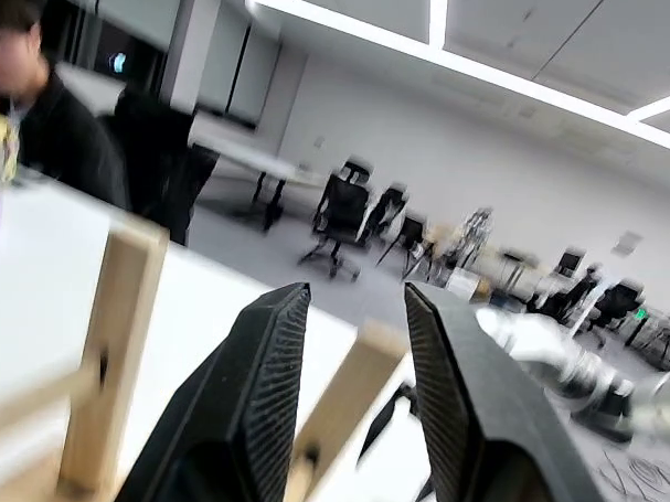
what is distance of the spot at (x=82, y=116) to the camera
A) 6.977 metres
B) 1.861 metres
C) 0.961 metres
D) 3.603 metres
C)
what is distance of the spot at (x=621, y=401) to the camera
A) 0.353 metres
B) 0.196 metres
A)
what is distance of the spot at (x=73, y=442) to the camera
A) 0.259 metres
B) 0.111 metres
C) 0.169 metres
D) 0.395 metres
A)
